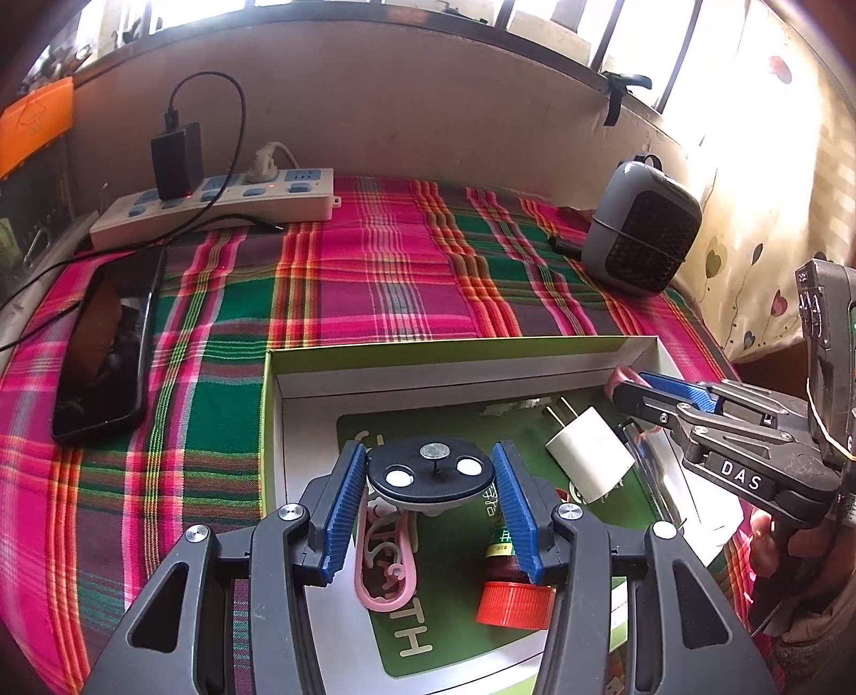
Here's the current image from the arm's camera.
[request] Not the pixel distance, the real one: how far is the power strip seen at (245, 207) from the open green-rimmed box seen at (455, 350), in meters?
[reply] 0.219 m.
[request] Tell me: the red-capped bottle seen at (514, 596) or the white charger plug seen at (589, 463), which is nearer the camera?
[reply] The red-capped bottle.
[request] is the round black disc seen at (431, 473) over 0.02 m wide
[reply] Yes.
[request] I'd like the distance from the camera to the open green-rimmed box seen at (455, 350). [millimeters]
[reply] 151 mm.
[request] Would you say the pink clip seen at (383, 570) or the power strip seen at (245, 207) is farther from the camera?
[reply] The power strip.
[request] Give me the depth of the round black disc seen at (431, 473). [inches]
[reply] 4.2 in.
